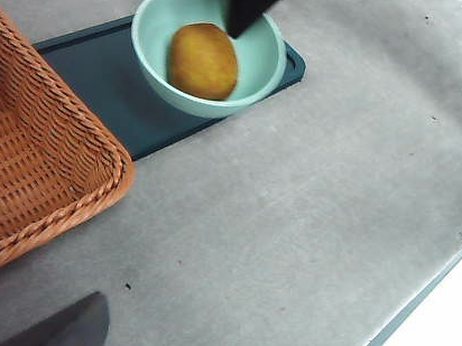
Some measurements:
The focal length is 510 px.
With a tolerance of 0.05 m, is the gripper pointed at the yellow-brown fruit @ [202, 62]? no
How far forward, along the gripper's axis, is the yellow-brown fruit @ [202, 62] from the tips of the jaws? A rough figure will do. Approximately 38 cm.
